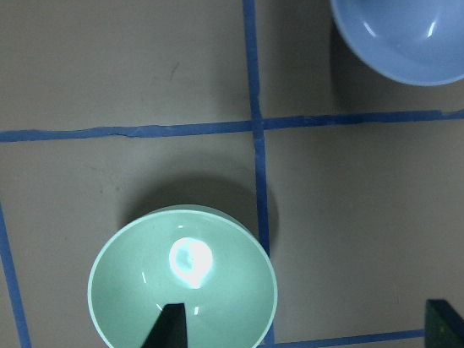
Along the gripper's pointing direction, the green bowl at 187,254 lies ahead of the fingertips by 205 millimeters.
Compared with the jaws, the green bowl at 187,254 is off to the left.
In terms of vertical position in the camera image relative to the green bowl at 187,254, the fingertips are further down.
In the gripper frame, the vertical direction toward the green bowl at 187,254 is down.
